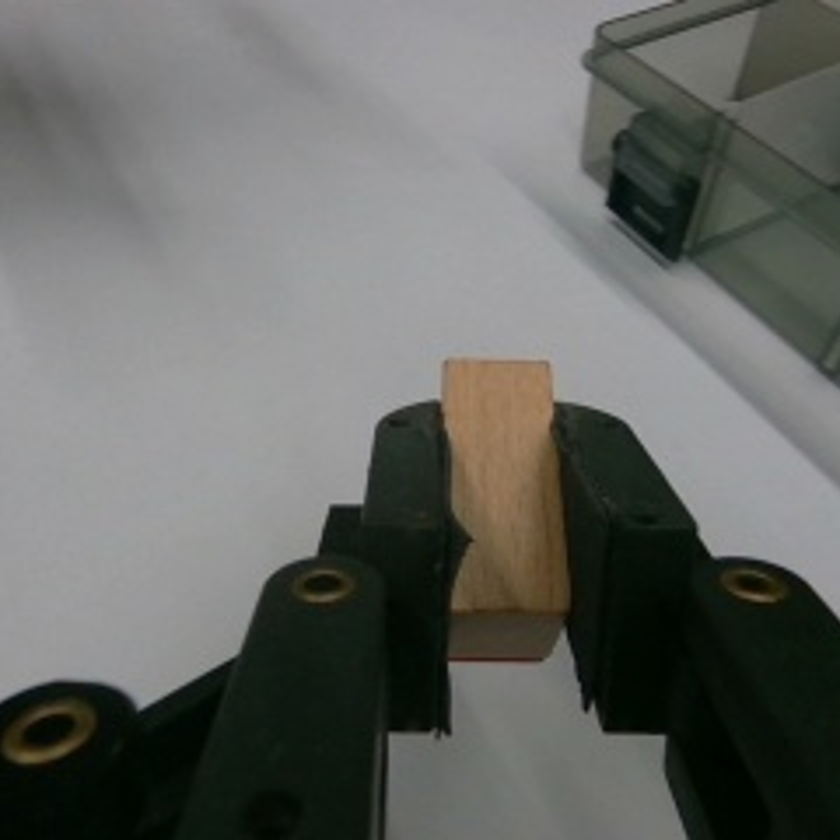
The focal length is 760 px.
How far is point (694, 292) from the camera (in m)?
0.194
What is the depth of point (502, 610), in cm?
7.7
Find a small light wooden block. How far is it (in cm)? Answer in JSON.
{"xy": [509, 607], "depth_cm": 7.7}
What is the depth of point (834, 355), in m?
0.170
